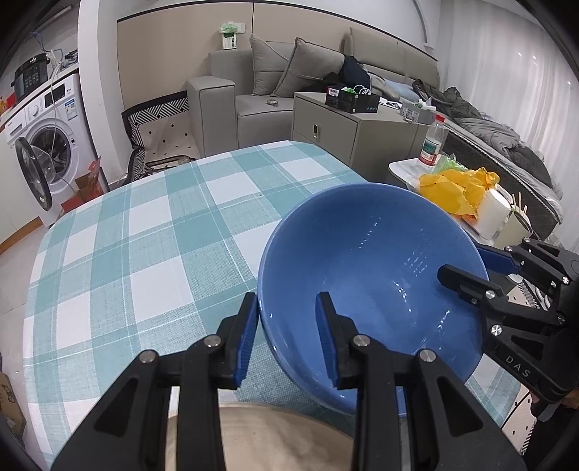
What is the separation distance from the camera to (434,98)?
1.496m

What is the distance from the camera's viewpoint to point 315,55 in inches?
39.78

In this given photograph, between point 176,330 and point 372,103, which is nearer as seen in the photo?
point 176,330

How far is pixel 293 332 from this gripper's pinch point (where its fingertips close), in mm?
28

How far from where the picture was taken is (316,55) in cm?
101.0

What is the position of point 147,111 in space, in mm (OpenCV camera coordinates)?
(-1054, -973, 1213)

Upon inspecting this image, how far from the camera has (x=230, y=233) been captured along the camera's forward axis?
293mm

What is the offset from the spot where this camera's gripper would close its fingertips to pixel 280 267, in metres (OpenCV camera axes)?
(-0.005, -0.017, 0.018)

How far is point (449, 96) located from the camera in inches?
56.07

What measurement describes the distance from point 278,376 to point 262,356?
2.5 cm

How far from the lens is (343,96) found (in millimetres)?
605

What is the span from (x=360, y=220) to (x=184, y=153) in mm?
1569

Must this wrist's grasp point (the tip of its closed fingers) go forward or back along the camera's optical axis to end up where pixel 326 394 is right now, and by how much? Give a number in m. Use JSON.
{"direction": "back", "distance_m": 0.044}

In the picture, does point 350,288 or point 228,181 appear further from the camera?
point 228,181

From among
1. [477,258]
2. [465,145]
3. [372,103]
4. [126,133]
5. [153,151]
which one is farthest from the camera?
[153,151]

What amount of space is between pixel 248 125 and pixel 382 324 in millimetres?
1119

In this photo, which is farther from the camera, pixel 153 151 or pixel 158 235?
pixel 153 151

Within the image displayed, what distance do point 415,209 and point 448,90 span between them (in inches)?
103.55

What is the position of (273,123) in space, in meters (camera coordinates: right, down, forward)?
(-0.078, -0.624, 1.064)

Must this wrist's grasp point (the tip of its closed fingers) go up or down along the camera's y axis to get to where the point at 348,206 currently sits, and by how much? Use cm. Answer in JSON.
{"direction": "up", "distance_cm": 6.3}

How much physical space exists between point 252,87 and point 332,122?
107.4 centimetres

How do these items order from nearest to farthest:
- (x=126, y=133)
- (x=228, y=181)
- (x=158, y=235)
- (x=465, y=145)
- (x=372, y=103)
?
(x=158, y=235), (x=228, y=181), (x=372, y=103), (x=465, y=145), (x=126, y=133)

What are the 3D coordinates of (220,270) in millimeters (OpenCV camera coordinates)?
(-79, 34, 252)

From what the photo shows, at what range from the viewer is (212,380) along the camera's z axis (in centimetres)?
6.1

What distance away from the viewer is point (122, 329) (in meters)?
0.183

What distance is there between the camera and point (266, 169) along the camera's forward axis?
1.348ft

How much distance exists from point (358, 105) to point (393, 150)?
0.244m
